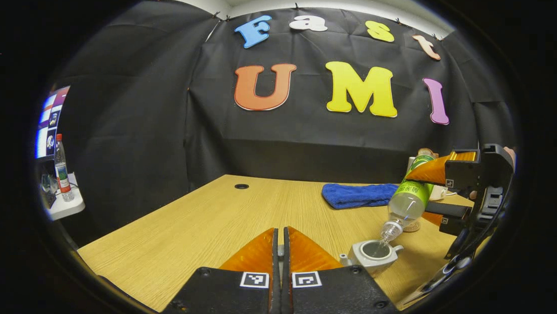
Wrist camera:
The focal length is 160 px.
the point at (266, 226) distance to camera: 30.9 cm
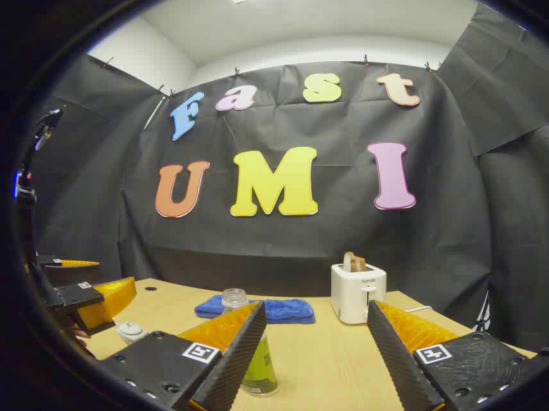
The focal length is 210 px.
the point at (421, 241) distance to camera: 58.6 cm
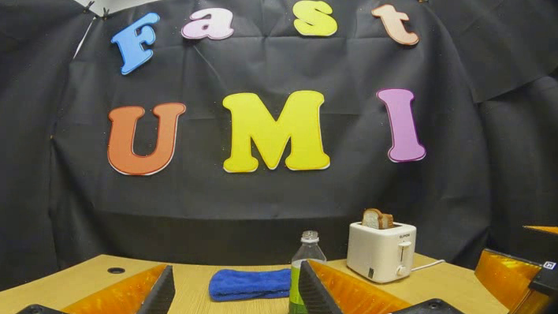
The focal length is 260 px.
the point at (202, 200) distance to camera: 74.4 cm
